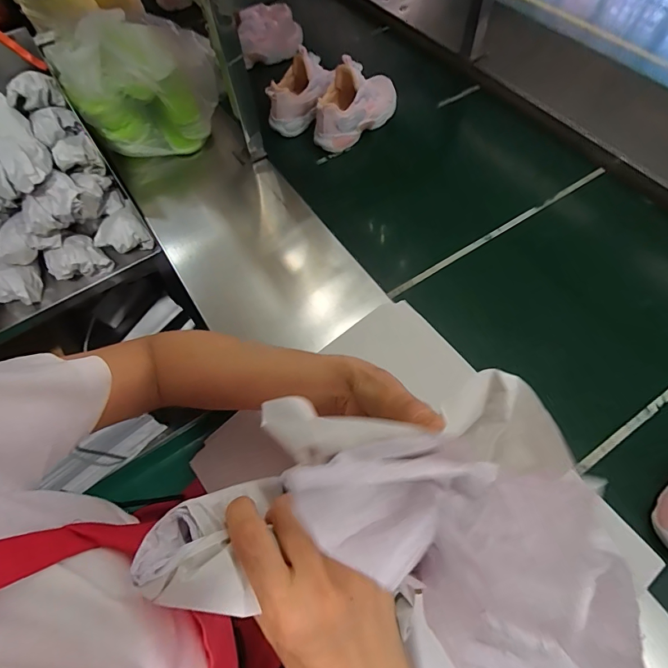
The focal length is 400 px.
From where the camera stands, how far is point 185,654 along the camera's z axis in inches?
10.10

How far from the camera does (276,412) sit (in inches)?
9.86

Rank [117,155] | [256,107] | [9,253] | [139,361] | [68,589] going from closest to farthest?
[68,589], [139,361], [9,253], [117,155], [256,107]

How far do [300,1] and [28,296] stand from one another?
921 mm

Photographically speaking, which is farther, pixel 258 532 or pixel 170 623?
pixel 170 623

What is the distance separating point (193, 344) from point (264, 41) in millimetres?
868

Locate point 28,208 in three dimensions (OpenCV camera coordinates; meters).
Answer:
(-0.456, -0.187, 0.590)

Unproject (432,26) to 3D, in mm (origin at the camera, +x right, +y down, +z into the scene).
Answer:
(265, -830, 1059)

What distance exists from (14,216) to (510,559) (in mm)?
801

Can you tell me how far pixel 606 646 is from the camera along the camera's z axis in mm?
215

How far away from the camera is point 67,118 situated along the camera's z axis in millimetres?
658

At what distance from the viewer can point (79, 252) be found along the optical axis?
0.646 metres

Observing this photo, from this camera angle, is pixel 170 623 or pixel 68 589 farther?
pixel 170 623

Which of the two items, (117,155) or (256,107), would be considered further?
(256,107)

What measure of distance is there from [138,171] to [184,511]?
2.337 ft

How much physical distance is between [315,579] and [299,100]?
780 millimetres

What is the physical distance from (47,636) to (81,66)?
75.5cm

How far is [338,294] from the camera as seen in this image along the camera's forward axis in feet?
4.510

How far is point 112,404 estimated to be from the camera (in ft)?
1.166

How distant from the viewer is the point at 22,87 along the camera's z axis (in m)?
0.650

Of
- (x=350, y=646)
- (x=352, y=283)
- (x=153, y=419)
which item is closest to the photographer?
(x=350, y=646)

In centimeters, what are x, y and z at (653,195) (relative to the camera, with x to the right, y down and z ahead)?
(53.6, -23.3, 67.1)

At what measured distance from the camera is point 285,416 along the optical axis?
24.3 centimetres
